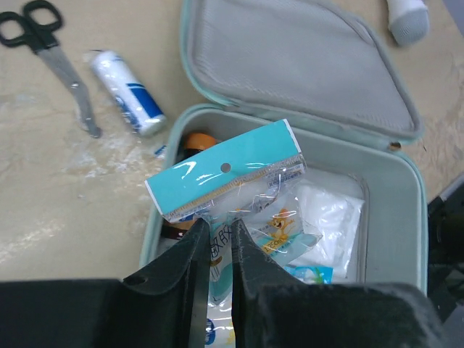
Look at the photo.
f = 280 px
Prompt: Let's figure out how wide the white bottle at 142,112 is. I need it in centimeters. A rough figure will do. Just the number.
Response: 3

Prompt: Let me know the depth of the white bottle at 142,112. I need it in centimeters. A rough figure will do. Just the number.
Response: 27

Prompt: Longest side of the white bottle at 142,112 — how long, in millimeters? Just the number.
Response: 88

